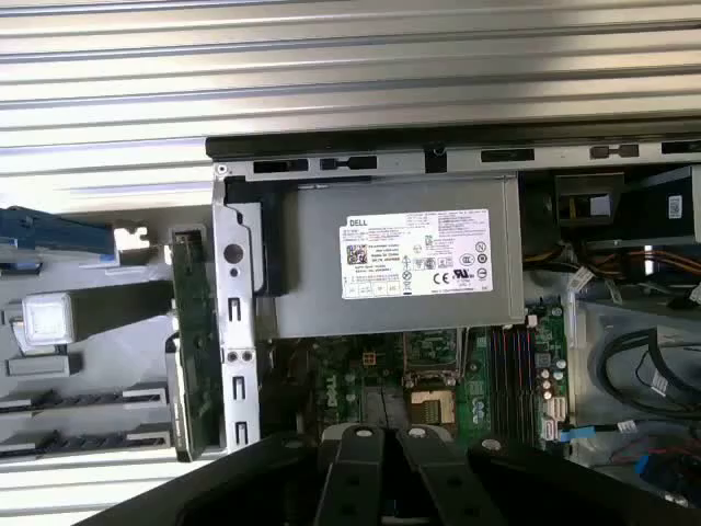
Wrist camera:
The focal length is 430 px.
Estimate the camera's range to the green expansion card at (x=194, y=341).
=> 31.5 cm
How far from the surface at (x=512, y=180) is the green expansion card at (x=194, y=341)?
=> 24.0 cm
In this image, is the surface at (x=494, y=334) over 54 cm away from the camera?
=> Nope
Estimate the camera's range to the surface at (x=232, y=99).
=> 37.4 cm
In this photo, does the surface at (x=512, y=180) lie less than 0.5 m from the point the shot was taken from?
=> Yep
